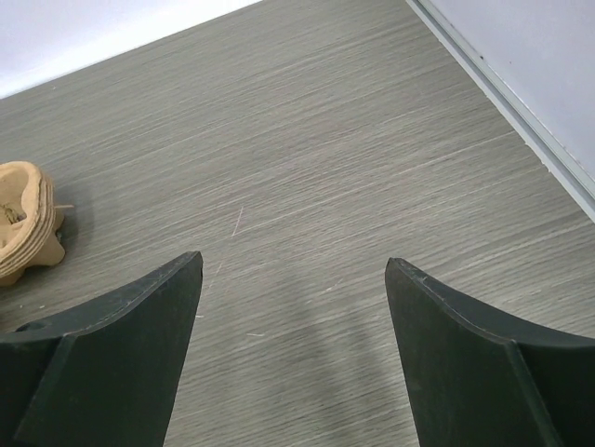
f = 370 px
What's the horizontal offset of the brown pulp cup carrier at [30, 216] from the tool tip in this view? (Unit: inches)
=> Estimate: 8.0 inches to the left.
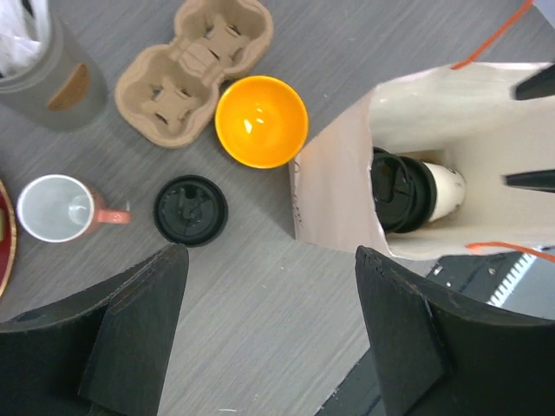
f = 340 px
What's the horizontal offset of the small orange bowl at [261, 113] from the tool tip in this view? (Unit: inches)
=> Estimate: 0.6 inches to the left.
